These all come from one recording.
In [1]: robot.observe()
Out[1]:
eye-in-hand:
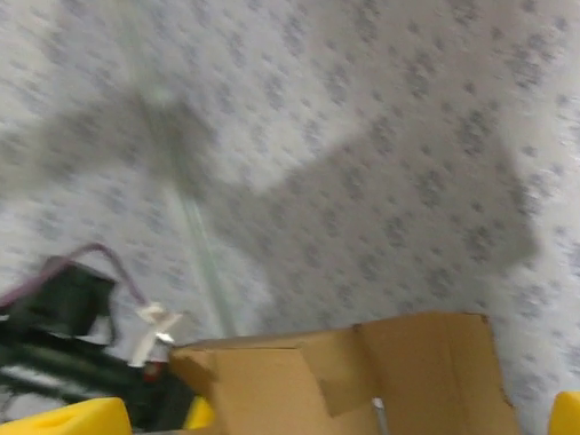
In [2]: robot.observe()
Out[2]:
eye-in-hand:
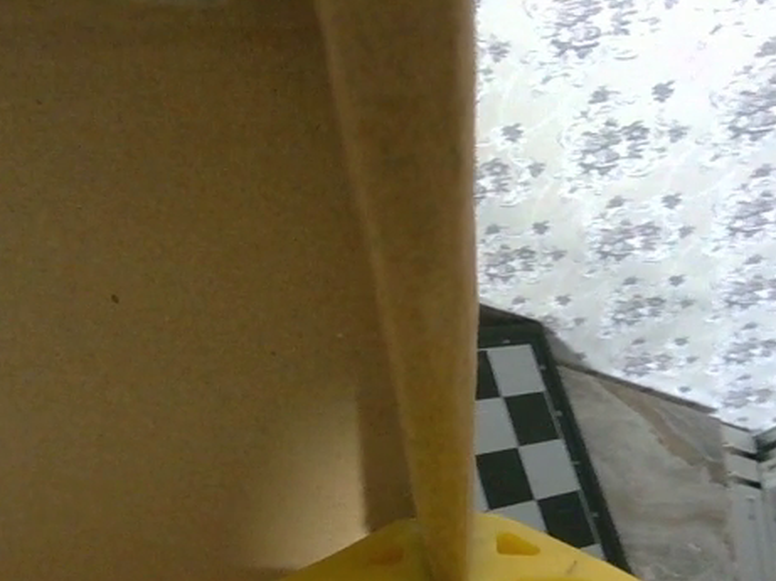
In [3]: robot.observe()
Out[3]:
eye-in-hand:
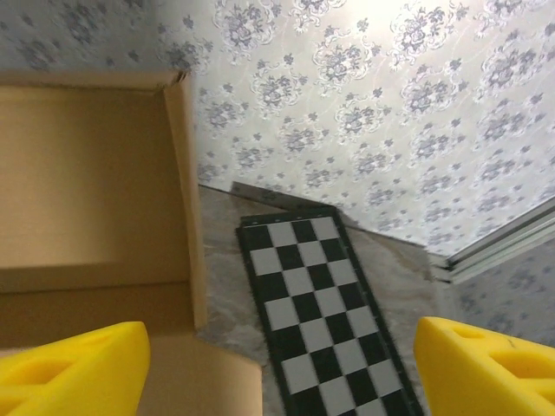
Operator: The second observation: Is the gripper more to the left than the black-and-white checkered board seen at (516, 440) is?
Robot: yes
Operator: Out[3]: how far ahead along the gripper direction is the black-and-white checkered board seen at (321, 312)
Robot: Measured along the approach axis, the fingertips are short of the black-and-white checkered board seen at (321, 312) by 309 mm.
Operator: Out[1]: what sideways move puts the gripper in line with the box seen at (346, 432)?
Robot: The TCP must translate sideways to align with the box seen at (346, 432), by 7 mm right.
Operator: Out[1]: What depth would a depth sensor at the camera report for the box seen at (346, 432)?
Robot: The depth of the box seen at (346, 432) is 324 mm.
